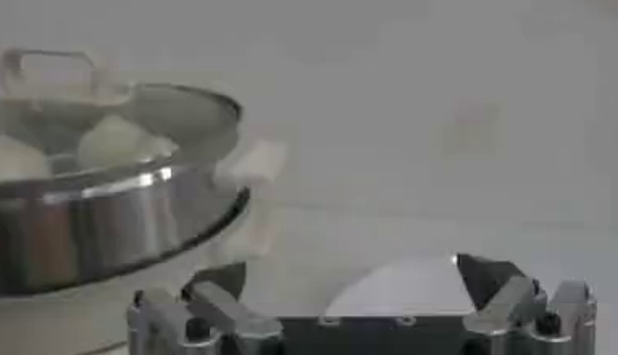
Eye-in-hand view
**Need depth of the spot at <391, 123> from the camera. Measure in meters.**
approx. 0.760m

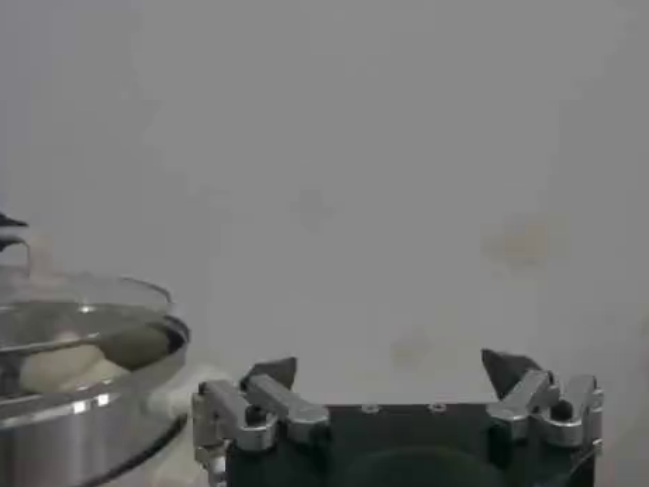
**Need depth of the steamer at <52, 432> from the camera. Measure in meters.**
approx. 0.319m

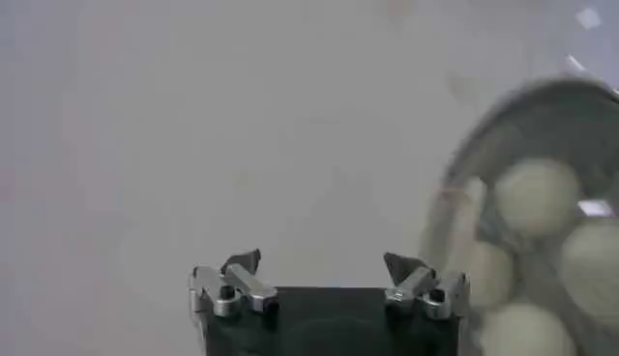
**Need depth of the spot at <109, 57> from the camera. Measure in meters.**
approx. 0.615m

